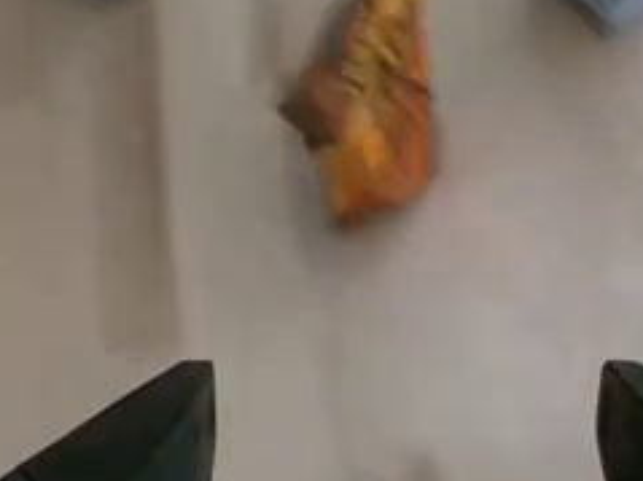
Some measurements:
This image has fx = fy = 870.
[INFO] which farther the spot at pixel (x=447, y=210) or the packet located at (x=372, y=55): the spot at pixel (x=447, y=210)
[INFO] camera proximity the spot at pixel (x=14, y=71) vs the spot at pixel (x=612, y=310): the spot at pixel (x=612, y=310)
[INFO] Euclidean the spot at pixel (x=14, y=71)–the packet located at (x=372, y=55): 16.9 centimetres
[INFO] line length the spot at pixel (x=447, y=210) to the spot at pixel (x=402, y=409): 7.0 centimetres
